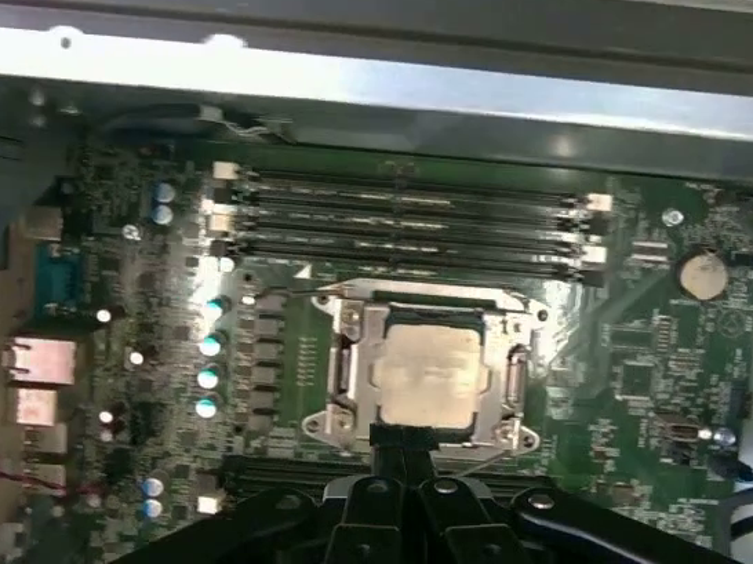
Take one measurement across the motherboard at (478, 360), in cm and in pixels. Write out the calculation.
True span ≈ 30.8 cm
Edges: (12, 348), (749, 367)
Apparent span = √((749 − 12)² + (367 − 348)²) = 737 px
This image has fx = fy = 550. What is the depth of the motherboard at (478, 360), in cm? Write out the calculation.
Distance from the camera = focal length × true span / apparent span = 550 × 30.8 / 737 = 23.0 cm
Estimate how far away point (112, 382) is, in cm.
23.6
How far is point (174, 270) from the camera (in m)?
0.234
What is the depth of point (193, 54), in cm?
8.1
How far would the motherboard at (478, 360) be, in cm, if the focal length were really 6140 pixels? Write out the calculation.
Distance from the camera = focal length × true span / apparent span = 6140 × 30.8 / 737 = 256.6 cm
